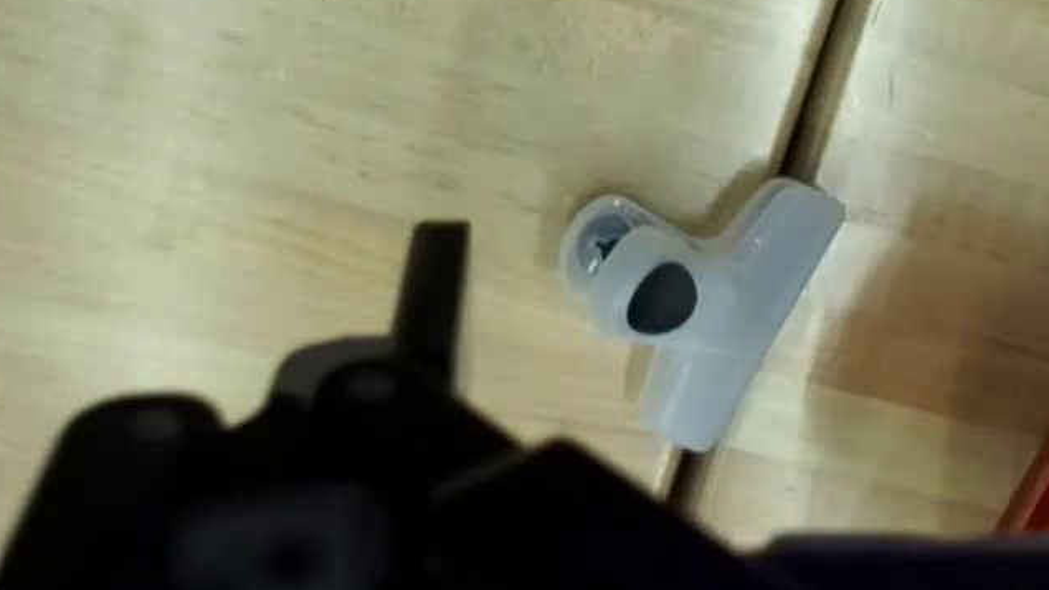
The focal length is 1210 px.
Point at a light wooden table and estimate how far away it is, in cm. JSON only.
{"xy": [25, 48], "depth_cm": 34.9}
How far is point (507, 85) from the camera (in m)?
0.362
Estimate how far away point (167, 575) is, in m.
0.092
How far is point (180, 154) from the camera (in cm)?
35.8
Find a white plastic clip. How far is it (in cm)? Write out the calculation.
Location: (744, 311)
Endpoints: (569, 222), (777, 336)
Apparent size = sqrt((777 - 569)^2 + (336 - 222)^2) = 237 px
Physical size ≈ 6.9 cm
Distance from the camera = focal length * physical size / apparent size = 1210 * 6.9 / 237 = 35.2 cm
